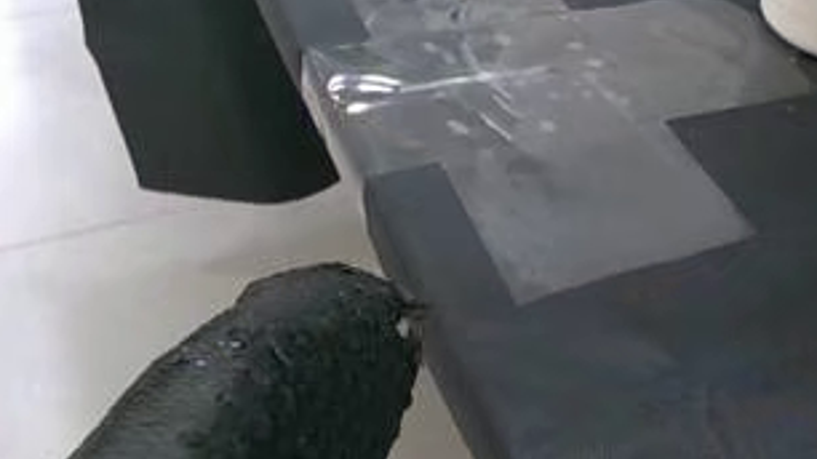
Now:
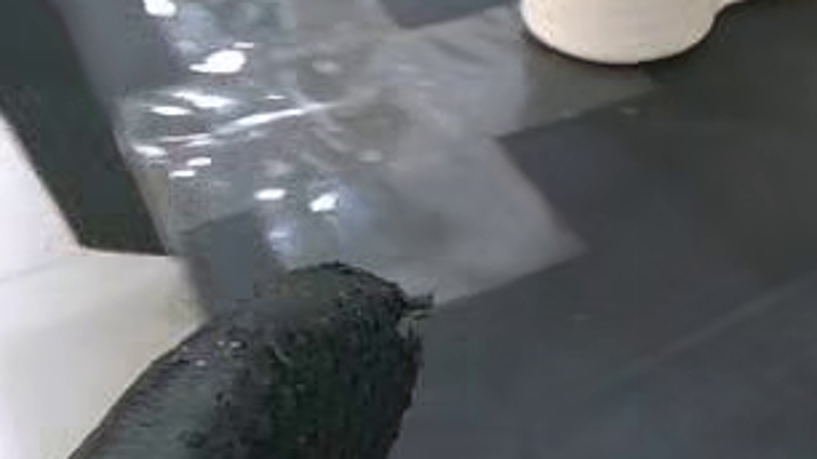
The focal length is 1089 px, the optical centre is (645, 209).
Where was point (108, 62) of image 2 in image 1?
[290, 14]
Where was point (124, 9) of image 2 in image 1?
out of view
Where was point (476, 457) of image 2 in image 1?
[665, 414]
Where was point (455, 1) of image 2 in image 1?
out of view
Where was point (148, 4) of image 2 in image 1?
out of view
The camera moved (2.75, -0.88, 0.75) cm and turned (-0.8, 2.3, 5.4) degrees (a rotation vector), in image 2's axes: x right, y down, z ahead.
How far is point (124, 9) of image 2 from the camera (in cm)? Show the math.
Same point in image 1: out of view, so can't triangulate
Estimated depth ≈ 29.7 cm
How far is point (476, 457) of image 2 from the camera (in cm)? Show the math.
Same point in image 1: (665, 414)
Lens distortion: small
Corrected for the turn = (665, 414) rotated by (0.8, -2.3, -5.4) degrees = (640, 398)
Shift in x = 640 - 476 = 164 px
Pixels from centre = 640 - 645 = -5 px
Depth = (focal length * move right - pixels from centre * move ahead) / shift = (1089 * 2.75 - (-5) * 0.75) / 164 = (2994.75 - (-3.75)) / 164 = 2998.5 / 164 = 18.3 cm
